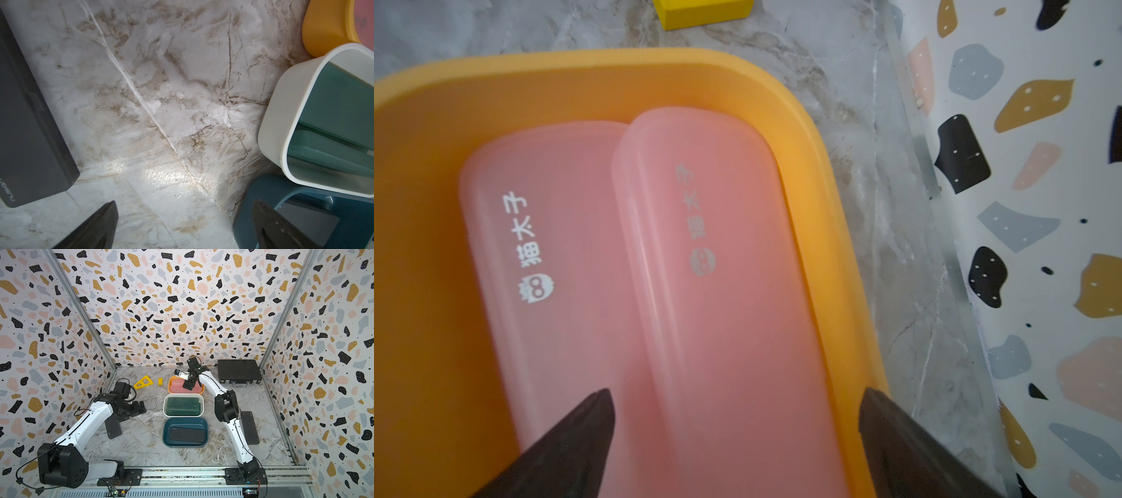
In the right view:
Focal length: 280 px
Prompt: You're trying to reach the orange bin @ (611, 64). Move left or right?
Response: Left

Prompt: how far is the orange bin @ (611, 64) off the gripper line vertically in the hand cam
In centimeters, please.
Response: 9.7 centimetres up

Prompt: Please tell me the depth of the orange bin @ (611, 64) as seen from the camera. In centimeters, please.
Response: ~9.4 centimetres

